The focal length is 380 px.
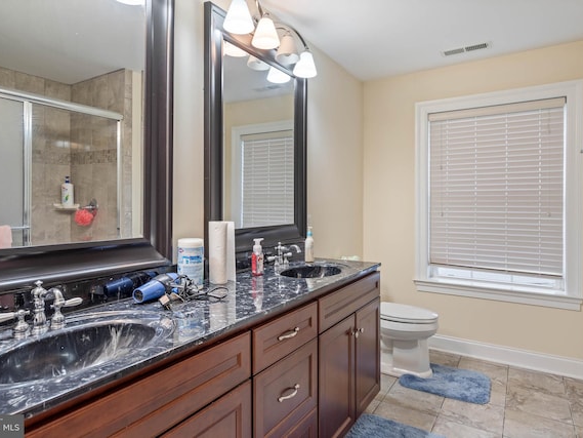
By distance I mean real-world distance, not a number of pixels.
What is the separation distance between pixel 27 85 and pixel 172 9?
67 centimetres

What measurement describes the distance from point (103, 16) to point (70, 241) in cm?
81

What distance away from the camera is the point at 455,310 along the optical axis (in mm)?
3149

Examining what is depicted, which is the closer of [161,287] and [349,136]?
[161,287]

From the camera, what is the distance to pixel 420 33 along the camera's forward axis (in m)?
2.54

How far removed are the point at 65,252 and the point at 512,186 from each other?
9.96 ft

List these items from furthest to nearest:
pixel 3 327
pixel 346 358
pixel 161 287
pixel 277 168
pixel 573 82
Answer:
pixel 573 82, pixel 277 168, pixel 346 358, pixel 161 287, pixel 3 327

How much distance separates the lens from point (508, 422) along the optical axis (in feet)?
7.03

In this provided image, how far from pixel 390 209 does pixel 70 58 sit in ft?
9.07

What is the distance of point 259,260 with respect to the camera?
1.84 meters

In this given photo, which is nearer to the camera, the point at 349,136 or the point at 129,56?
the point at 129,56

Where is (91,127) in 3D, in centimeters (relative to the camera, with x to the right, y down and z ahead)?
(-69, -31, 128)

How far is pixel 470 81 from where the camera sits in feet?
10.0

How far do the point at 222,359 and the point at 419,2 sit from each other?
7.11ft

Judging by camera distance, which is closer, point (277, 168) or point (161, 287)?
point (161, 287)

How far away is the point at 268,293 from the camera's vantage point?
1449 mm

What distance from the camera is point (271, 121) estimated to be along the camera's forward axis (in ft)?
7.32

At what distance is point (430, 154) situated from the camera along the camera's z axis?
3.27 metres

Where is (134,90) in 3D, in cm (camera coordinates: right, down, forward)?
(-60, -49, 141)

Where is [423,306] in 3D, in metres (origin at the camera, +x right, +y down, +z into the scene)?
(1.14, 0.75, 3.27)

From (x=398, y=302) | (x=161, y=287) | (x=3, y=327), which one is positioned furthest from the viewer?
(x=398, y=302)

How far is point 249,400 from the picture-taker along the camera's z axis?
1.15 meters

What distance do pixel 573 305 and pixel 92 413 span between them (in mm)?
3154
